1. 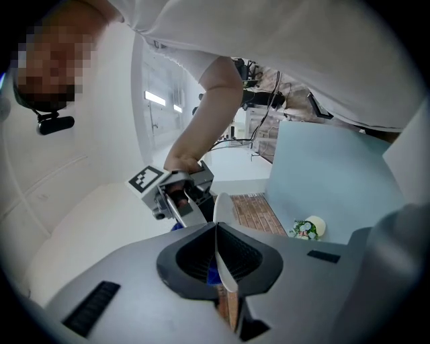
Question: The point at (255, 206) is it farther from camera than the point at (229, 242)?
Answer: yes

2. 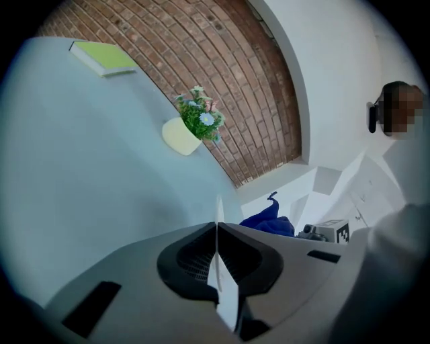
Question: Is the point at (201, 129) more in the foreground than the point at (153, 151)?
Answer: no

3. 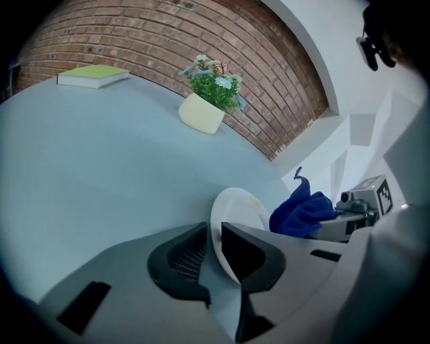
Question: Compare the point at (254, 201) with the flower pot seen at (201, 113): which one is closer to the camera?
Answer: the point at (254, 201)

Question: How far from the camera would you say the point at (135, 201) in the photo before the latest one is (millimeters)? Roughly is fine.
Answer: approximately 131 millimeters

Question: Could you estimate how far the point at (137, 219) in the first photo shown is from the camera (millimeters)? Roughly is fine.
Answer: approximately 642 millimeters

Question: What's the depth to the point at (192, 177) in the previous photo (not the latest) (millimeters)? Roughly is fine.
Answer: approximately 322 millimeters

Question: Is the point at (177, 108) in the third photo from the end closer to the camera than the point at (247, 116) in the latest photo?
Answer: no

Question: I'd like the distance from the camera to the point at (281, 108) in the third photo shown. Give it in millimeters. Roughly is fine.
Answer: approximately 510 millimeters

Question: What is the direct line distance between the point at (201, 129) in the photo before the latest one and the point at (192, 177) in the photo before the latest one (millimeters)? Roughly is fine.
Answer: approximately 153 millimeters

